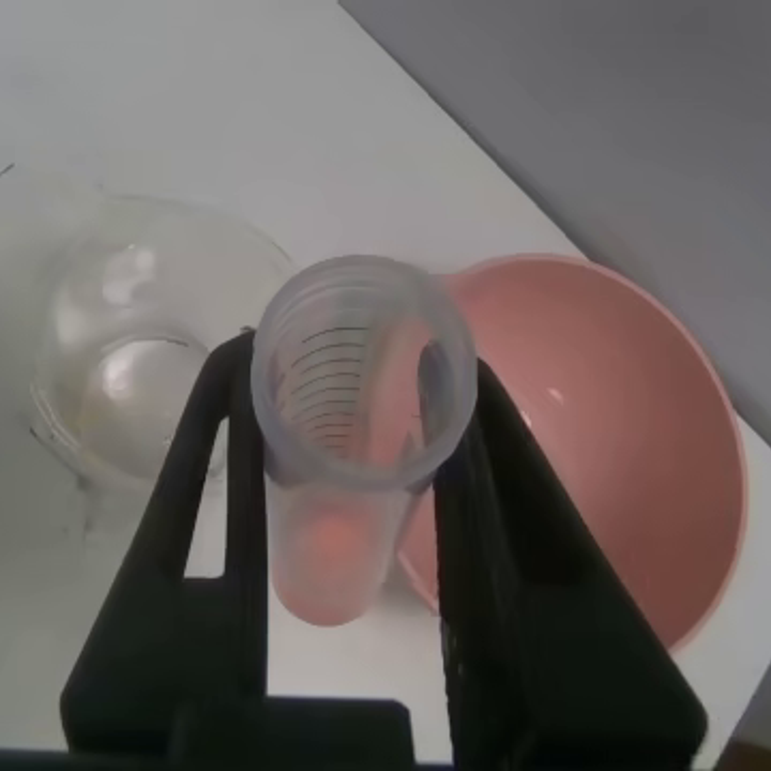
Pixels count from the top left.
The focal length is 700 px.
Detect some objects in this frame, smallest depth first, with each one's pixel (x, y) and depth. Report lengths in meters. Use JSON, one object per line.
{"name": "pink bowl", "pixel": [626, 407], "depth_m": 0.290}
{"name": "clear container", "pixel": [142, 294], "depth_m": 0.291}

